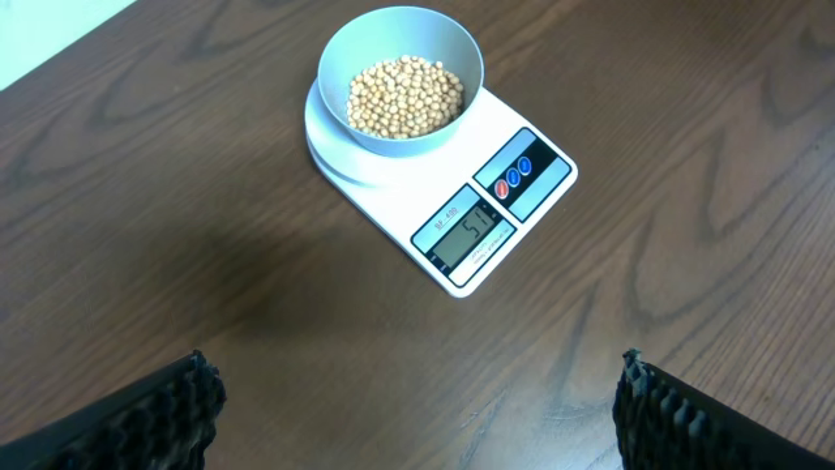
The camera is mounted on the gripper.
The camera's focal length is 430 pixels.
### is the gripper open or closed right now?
it's open, with the two fingers well apart.

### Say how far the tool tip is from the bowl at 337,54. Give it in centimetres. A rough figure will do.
around 29 centimeters

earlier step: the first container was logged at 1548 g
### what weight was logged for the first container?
it was logged at 1548 g.

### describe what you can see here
a white digital kitchen scale sits on a dark brown wood-grain surface, with a light-coloured bowl of small round beige seeds or beans on it. two black textured gripper fingers come in from the bottom corners.

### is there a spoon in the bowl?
no, there's no spoon in the bowl.

